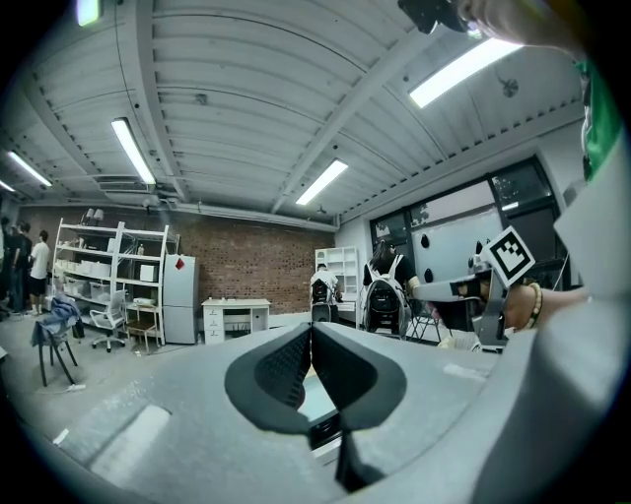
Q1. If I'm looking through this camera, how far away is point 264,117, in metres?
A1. approx. 1.320m

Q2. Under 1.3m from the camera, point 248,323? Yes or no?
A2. no

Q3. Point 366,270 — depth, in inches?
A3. approx. 50.0in

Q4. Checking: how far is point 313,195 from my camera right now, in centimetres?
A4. approx. 240.4cm

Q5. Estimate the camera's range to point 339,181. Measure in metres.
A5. approx. 2.607m

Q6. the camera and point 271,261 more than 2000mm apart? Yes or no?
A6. yes

